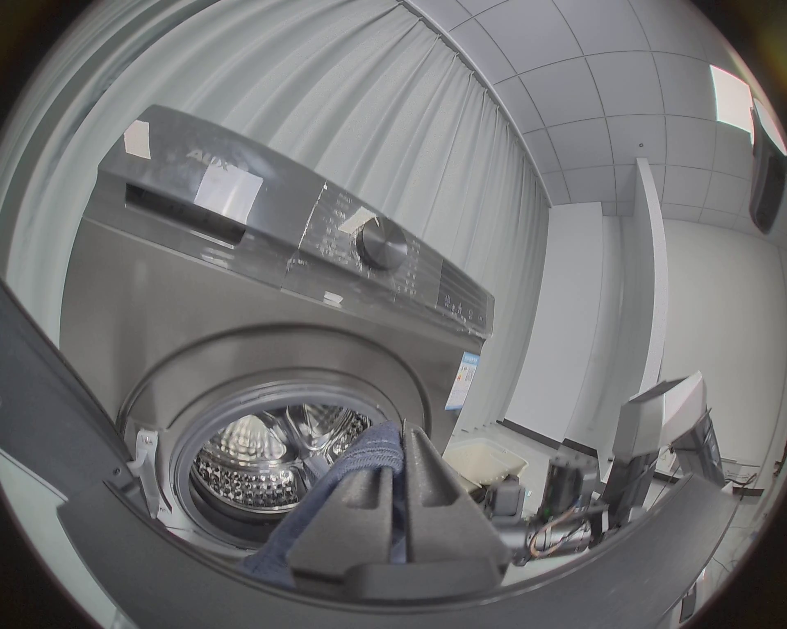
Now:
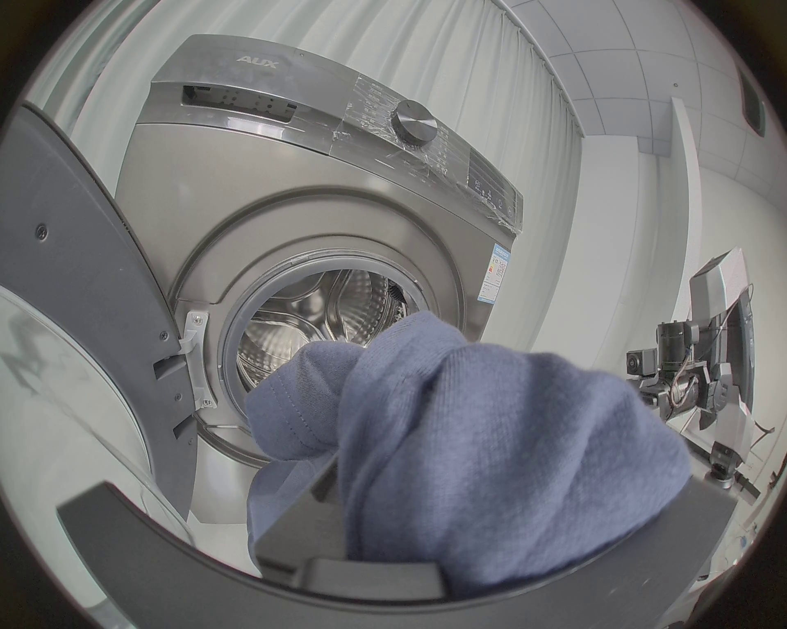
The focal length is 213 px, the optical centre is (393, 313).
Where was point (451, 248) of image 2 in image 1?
[417, 368]
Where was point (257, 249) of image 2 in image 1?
[206, 382]
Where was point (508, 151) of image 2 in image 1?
[480, 231]
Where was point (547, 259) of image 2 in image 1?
[518, 329]
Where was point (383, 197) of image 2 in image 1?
[344, 330]
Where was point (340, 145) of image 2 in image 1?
[295, 275]
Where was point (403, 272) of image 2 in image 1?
[364, 399]
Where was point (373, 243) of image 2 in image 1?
[332, 373]
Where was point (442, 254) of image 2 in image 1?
[407, 375]
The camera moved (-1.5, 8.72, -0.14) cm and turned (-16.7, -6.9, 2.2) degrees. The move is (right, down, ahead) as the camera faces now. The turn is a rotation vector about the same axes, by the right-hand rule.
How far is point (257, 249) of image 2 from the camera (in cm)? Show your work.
Match in image 1: (206, 382)
Lens distortion: too large to triangulate
Depth ≈ 19.2 cm
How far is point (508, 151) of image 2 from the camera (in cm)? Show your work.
Match in image 1: (480, 231)
Lens distortion: too large to triangulate
Depth ≈ 101.1 cm
